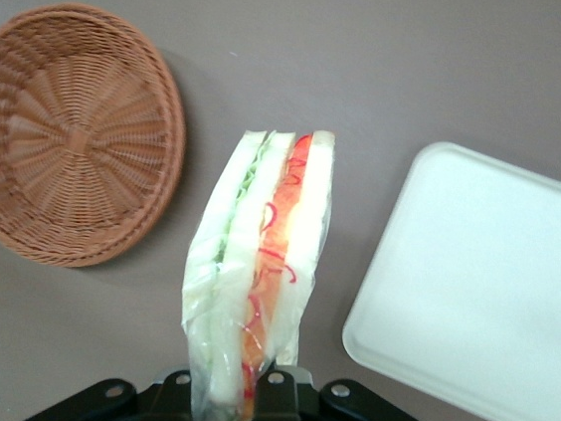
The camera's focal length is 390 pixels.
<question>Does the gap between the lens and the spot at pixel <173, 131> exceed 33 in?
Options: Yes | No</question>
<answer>No</answer>
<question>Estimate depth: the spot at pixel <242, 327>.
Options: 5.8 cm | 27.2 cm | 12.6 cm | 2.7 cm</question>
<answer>12.6 cm</answer>
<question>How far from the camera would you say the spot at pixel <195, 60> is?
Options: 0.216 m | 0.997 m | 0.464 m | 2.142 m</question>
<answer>0.464 m</answer>
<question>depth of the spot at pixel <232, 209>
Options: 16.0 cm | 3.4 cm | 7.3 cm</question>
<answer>16.0 cm</answer>
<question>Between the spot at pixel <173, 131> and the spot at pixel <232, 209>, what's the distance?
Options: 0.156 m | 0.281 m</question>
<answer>0.281 m</answer>
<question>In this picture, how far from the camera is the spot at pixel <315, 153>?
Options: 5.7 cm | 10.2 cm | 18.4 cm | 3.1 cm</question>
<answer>18.4 cm</answer>
